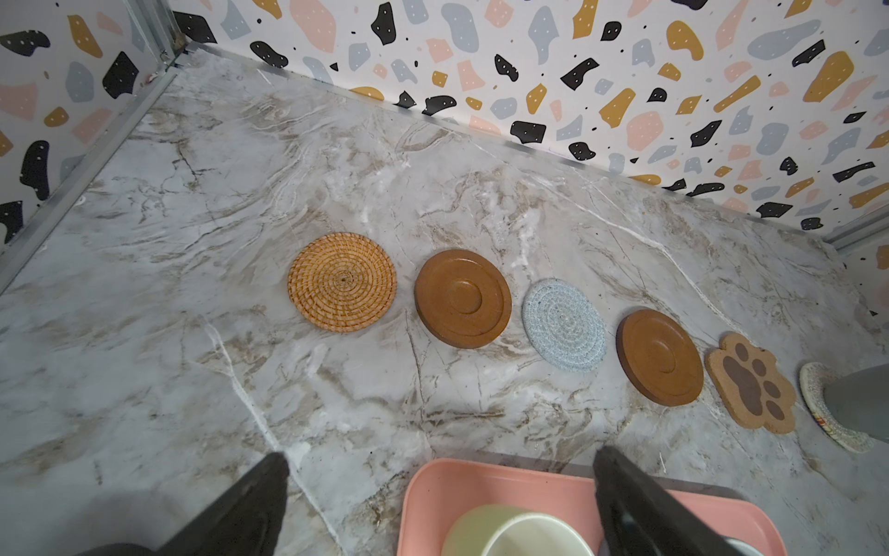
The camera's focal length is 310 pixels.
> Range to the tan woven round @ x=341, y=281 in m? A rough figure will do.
0.32 m
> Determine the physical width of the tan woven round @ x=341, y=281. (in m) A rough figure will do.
0.10 m
